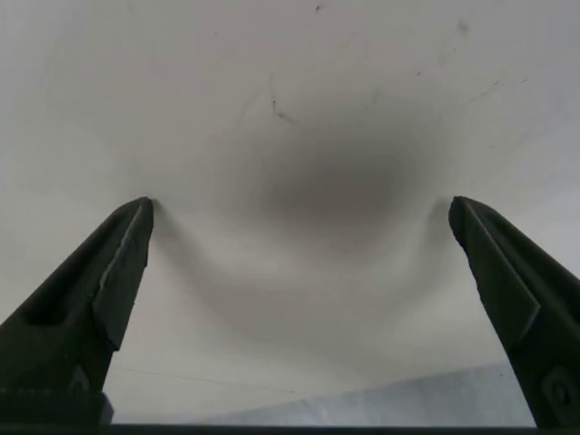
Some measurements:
Relative to the camera, the surface at (305,357) sits at a depth of 301 mm.
Relative to the camera, the surface at (224,372) sits at a depth of 312 mm.
Relative to the camera, the surface at (326,341) sits at a depth of 281 mm.
Relative to the camera, the surface at (184,400) sits at a depth of 364 mm.
